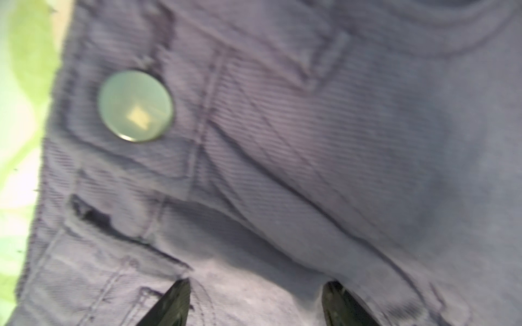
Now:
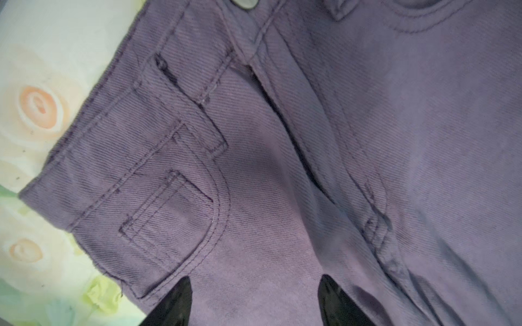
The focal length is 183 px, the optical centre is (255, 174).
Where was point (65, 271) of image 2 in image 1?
out of view
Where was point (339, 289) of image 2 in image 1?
on the gripper
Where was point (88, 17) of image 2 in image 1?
out of view
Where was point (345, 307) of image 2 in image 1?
on the gripper
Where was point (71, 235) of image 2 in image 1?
out of view
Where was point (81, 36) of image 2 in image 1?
out of view
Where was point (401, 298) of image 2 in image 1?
out of view
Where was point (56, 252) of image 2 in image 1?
out of view
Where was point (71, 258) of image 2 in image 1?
out of view
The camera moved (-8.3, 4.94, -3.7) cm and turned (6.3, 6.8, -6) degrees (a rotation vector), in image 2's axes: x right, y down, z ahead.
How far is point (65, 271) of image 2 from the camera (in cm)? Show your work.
Match in image 1: out of view, so can't triangulate
Depth ≈ 13.3 cm
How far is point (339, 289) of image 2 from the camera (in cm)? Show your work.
Match in image 1: it moves with the camera, so can't triangulate
Depth ≈ 8.0 cm
